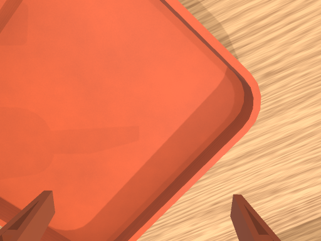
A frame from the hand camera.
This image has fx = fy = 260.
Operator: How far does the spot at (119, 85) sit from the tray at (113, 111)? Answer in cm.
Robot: 2.3 cm
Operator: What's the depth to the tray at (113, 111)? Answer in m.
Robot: 0.226 m
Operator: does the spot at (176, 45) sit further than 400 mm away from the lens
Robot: nope
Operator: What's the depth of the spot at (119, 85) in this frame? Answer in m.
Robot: 0.220 m
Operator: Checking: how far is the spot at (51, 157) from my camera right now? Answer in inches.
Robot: 9.3 in
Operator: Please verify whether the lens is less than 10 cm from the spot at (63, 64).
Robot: nope
